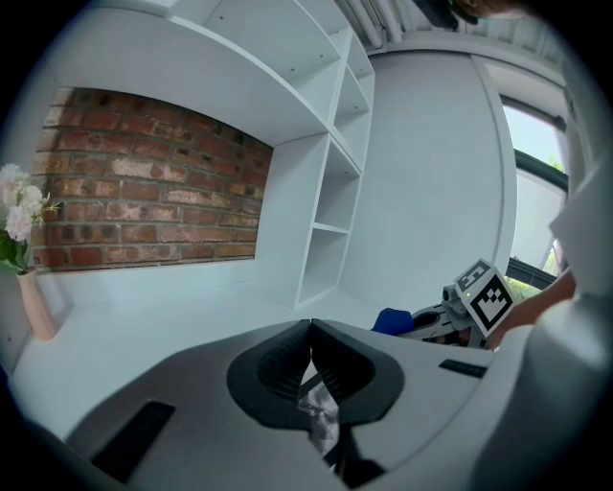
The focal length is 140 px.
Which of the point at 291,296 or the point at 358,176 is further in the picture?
the point at 358,176

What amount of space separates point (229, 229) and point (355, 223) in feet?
1.720

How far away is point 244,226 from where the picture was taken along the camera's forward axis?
1.797 ft

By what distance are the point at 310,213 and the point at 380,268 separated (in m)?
0.457

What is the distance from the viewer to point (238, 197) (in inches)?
19.46

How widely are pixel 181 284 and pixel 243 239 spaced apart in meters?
0.284

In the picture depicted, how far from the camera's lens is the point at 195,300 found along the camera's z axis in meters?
0.325

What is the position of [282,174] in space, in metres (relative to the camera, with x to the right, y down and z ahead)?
(-0.083, -0.230, 0.426)

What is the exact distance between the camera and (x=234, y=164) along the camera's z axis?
44.1cm

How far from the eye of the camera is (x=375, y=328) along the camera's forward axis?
8.32 inches

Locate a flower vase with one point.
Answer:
(37, 305)

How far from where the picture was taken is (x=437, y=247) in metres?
0.525

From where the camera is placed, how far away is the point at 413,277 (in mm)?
571

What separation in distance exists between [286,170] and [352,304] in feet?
1.705

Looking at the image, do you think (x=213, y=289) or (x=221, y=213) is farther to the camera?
(x=221, y=213)

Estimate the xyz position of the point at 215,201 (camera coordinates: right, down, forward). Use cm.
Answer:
(-31.3, -15.2, 43.3)

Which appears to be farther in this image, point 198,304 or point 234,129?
point 234,129

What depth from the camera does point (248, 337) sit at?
7.9 cm
